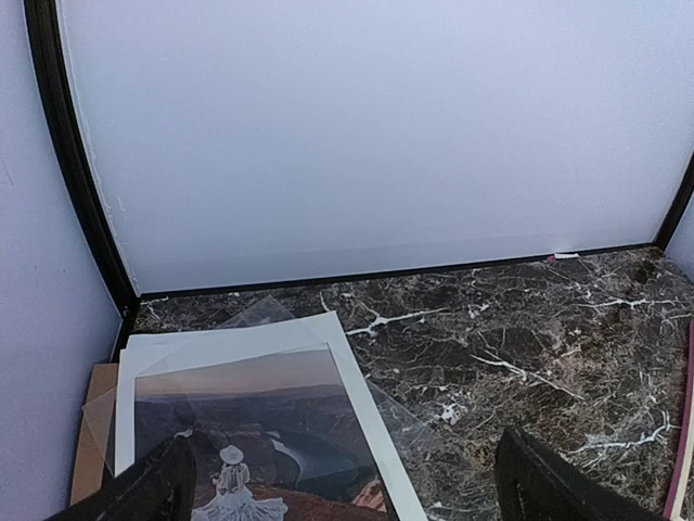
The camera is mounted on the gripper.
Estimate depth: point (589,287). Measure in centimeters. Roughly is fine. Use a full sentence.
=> The z-distance from the camera to point (589,287) is 56 centimeters.
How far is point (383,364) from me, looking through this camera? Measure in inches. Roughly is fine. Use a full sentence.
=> Looking through the camera, point (383,364) is about 18 inches away.
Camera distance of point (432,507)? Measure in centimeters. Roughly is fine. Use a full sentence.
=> In this image, the depth of point (432,507) is roughly 30 centimeters.
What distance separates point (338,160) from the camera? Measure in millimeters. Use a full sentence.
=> Point (338,160) lies at roughly 479 millimeters from the camera.
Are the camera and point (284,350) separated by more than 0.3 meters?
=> yep
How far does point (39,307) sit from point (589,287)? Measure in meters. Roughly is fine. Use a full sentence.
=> The actual distance between point (589,287) and point (39,307) is close to 0.82 meters.
